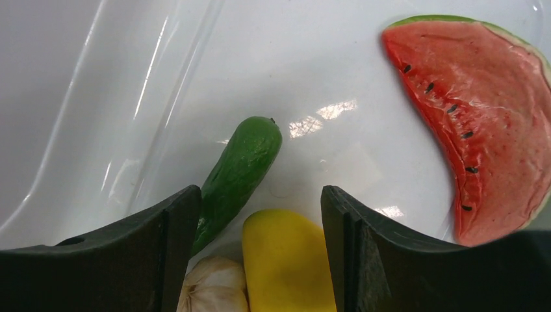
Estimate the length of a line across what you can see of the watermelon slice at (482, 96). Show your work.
True size ≈ 12.5 cm
Edge pixels: (452, 16), (529, 221)
Size in pixels = √((529 - 452)² + (221 - 16)²) = 219 px
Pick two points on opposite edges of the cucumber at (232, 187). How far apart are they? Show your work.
True size ≈ 2.6 cm
Edge pixels: (210, 174), (249, 197)
Size in pixels = √((249 - 210)² + (197 - 174)²) = 45 px
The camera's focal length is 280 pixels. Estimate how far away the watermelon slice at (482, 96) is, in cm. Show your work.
Distance = focal length × true size / size in pixels = 280 × 12.5 / 219 = 16.0 cm
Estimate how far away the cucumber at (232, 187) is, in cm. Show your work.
Distance = focal length × true size / size in pixels = 280 × 2.6 / 45 = 16.2 cm
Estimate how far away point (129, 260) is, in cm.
7.3
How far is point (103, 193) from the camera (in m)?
0.179
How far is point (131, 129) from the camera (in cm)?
17.5
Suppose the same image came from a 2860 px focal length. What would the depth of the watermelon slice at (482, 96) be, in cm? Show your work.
Distance = focal length × true size / size in pixels = 2860 × 12.5 / 219 = 163.2 cm
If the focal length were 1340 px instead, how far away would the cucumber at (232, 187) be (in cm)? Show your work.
Distance = focal length × true size / size in pixels = 1340 × 2.6 / 45 = 77.4 cm
